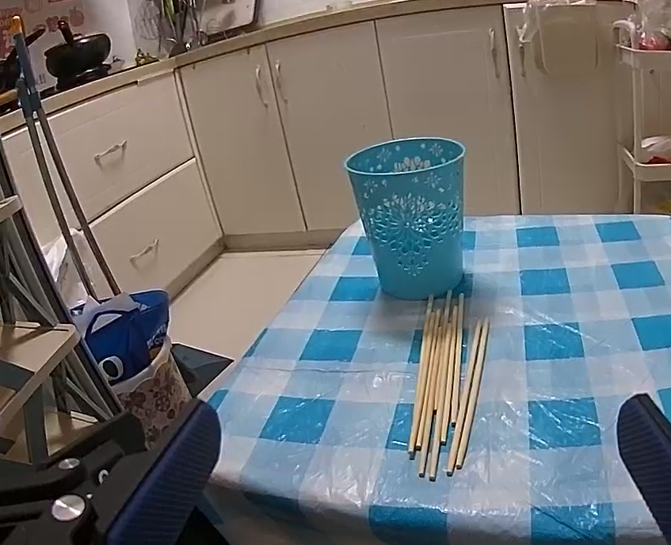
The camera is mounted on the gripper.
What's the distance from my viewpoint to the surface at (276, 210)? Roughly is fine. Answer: 1.76 m
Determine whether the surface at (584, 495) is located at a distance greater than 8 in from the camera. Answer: yes
